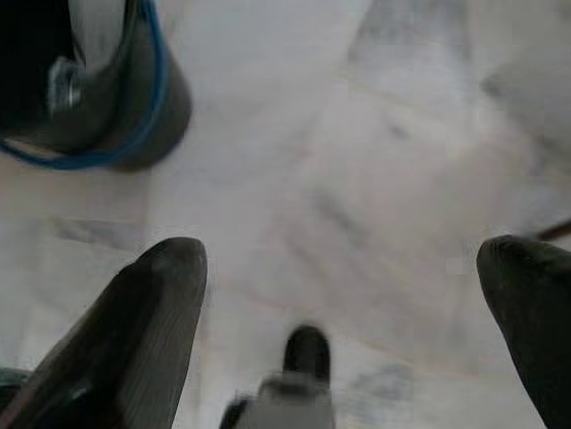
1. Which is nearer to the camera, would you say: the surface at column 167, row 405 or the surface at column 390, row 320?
surface at column 167, row 405
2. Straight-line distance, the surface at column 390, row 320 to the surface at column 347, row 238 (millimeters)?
147
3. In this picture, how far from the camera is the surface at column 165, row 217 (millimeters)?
709
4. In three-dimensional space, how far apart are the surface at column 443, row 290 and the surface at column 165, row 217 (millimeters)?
472
